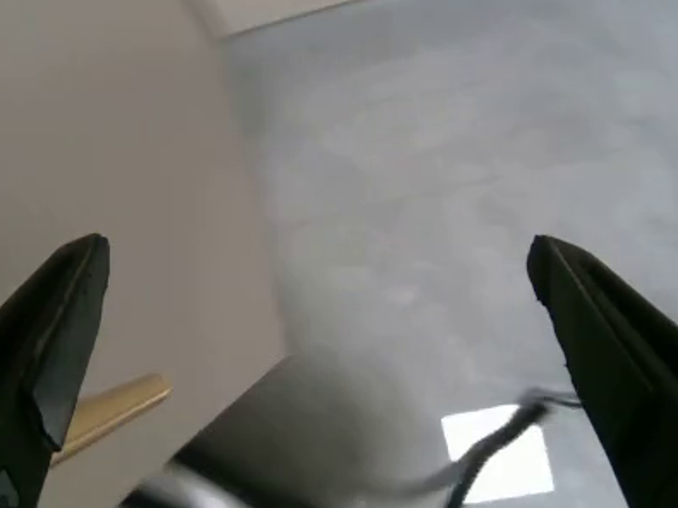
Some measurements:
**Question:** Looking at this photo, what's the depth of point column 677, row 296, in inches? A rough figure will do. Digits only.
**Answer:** 30

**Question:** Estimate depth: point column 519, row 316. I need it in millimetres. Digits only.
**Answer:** 770

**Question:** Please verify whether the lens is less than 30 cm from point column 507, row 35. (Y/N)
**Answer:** N

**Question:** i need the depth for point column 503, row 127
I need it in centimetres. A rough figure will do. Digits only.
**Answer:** 76

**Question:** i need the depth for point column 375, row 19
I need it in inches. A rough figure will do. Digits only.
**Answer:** 29

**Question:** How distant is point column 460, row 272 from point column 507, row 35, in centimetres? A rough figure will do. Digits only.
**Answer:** 31

